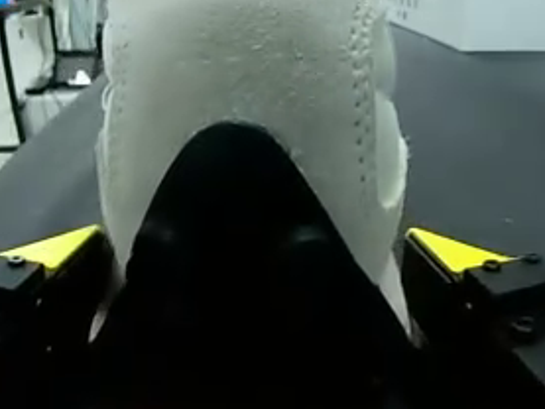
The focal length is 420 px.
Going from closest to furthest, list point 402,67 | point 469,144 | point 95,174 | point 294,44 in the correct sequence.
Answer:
point 294,44, point 95,174, point 469,144, point 402,67

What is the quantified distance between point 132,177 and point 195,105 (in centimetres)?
2.0

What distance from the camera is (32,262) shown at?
0.257 feet

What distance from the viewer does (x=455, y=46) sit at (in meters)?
0.44

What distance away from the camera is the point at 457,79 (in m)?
0.34

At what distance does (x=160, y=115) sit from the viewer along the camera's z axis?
0.235 feet

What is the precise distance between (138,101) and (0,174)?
0.585ft

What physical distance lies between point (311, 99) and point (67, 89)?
2.01 meters

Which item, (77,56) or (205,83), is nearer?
(205,83)

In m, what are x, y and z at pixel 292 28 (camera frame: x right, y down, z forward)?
(0.003, -0.030, 0.066)

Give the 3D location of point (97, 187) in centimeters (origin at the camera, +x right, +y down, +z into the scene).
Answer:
(-8.4, -0.5, 19.0)

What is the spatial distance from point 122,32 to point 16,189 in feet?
0.51

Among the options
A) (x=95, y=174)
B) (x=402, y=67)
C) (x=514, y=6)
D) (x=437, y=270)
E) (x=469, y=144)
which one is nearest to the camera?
(x=437, y=270)

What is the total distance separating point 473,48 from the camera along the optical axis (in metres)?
0.43

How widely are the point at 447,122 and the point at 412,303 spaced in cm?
18.7

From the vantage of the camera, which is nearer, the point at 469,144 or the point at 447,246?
the point at 447,246

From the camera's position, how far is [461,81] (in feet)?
1.09

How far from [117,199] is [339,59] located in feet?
0.17

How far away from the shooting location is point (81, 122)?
10.28 inches

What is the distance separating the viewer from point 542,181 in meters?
0.18

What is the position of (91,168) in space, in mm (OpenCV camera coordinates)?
(-96, -16, 207)

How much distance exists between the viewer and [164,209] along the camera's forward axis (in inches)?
2.87

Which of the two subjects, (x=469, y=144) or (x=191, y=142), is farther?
(x=469, y=144)
